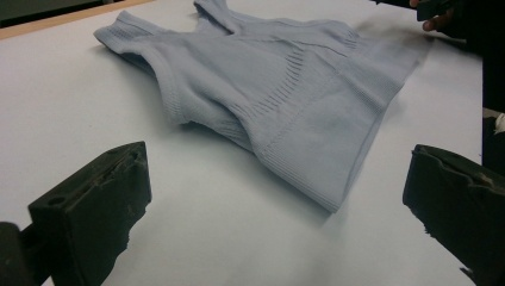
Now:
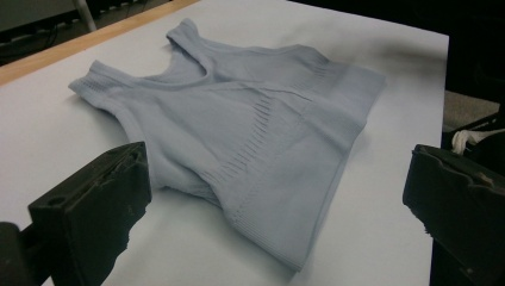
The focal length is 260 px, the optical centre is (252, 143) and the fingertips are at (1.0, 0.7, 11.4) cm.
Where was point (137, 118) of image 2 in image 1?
[164, 55]
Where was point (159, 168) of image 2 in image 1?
[184, 99]
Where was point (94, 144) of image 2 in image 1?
[116, 88]
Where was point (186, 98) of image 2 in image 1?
[215, 43]
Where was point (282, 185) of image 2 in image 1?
[316, 129]
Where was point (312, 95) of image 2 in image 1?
[347, 53]
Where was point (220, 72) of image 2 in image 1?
[248, 33]
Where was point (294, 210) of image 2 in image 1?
[328, 155]
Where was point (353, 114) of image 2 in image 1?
[390, 75]
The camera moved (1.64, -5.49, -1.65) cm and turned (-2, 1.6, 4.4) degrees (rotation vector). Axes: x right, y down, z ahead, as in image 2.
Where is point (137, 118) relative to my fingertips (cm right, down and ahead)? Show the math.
Match in image 1: (164, 55)
Lens distortion: small
Without the rotation = (164, 55) rotated by (2, -1.6, -4.4) degrees = (148, 51)
Disparity in y = 51 - 118 = -67 px
Pixels from centre = 51 - 143 = -92 px
Depth = (focal length * move down - pixels from centre * move ahead) / disparity = (260 * (-5.49) - (-92) * (-1.65)) / (-67) = (-1427.4 - 151.8) / (-67) = -1579.2 / (-67) = 23.6 cm
Right of the camera = (x - centre x) * depth / focal length = (137 - 252) * 23.6 / 260 = -10.4 cm
Down from the camera = (y - centre y) * depth / focal length = (118 - 143) * 23.6 / 260 = -2.3 cm
From the fingertips = (right, down, depth) - fingertips = (-10.4, -2.3, 23.6) - (1.0, 0.7, 11.4) = (-11.4, -3.0, 12.2) cm
If I closed now, would that point be between the fingertips? no
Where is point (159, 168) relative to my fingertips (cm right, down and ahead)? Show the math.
Match in image 1: (184, 99)
Lens distortion: small
Without the rotation = (184, 99) rotated by (2, -1.6, -4.4) degrees = (172, 95)
Disparity in y = 95 - 168 = -73 px
Pixels from centre = 95 - 143 = -48 px
Depth = (focal length * move down - pixels from centre * move ahead) / disparity = (260 * (-5.49) - (-48) * (-1.65)) / (-73) = (-1427.4 - 79.2) / (-73) = -1506.6 / (-73) = 20.6 cm
Right of the camera = (x - centre x) * depth / focal length = (159 - 252) * 20.6 / 260 = -7.4 cm
Down from the camera = (y - centre y) * depth / focal length = (168 - 143) * 20.6 / 260 = 2.0 cm
From the fingertips = (right, down, depth) - fingertips = (-7.4, 2.0, 20.6) - (1.0, 0.7, 11.4) = (-8.4, 1.3, 9.2) cm
If I closed now, would that point be between the fingertips? no
